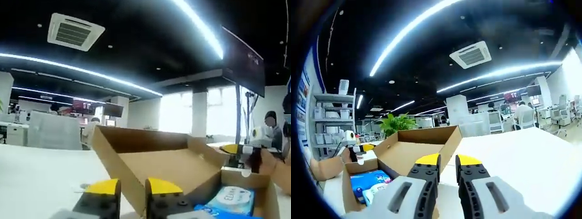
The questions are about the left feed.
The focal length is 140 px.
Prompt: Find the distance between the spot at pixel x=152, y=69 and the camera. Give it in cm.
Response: 395.0 centimetres

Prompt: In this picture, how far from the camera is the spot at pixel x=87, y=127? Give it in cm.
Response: 258.3 centimetres

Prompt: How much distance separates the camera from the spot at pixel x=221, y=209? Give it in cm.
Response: 15.8 centimetres

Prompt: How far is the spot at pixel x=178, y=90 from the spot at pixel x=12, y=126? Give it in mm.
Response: 5379 millimetres

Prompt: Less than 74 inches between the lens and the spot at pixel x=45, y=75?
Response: No

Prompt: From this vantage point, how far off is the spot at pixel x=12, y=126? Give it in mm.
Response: 1776 millimetres

